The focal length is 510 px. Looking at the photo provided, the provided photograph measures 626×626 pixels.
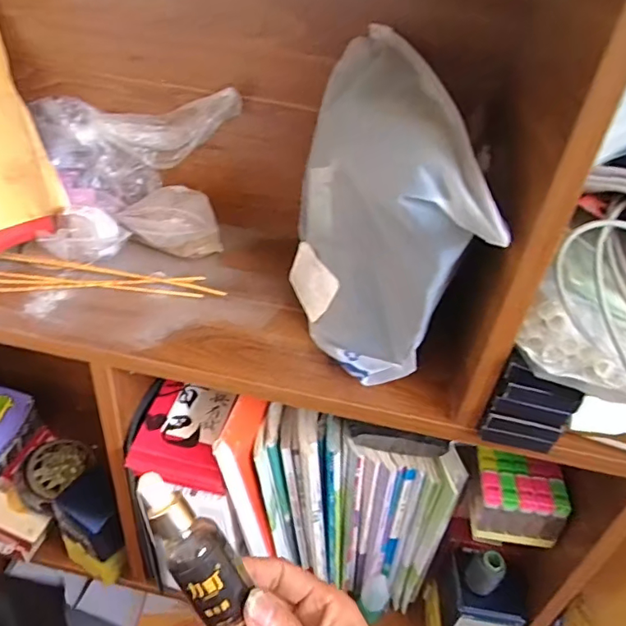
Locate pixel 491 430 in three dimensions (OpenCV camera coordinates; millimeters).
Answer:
(129, 85, 369)

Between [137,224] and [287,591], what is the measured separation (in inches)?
14.00

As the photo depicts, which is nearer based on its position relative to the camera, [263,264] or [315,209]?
[315,209]

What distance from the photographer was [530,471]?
0.494 meters

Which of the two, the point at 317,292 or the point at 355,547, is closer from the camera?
the point at 317,292

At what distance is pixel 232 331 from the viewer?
17.40 inches

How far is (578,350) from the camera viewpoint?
319 millimetres

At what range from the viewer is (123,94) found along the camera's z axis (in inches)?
21.15

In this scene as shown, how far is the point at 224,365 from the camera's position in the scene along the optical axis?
41.1 centimetres

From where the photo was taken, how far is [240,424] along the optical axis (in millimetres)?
456

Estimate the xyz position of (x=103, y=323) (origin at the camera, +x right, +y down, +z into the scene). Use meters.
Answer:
(-0.178, 0.009, 0.432)

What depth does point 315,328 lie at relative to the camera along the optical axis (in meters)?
0.444

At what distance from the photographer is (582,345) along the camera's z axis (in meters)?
0.319

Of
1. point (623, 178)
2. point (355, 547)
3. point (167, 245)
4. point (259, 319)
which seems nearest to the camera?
point (623, 178)

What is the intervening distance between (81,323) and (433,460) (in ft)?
1.137

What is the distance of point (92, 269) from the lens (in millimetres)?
486

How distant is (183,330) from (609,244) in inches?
12.91

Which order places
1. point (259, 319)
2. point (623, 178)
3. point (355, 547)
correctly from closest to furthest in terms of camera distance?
point (623, 178)
point (259, 319)
point (355, 547)

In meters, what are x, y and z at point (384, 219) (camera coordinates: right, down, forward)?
(0.048, -0.062, 0.341)

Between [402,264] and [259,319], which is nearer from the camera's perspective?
[402,264]

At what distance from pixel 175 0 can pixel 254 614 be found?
52.6 cm

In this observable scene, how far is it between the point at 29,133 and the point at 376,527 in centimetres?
55.0

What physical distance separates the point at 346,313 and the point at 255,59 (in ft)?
0.881
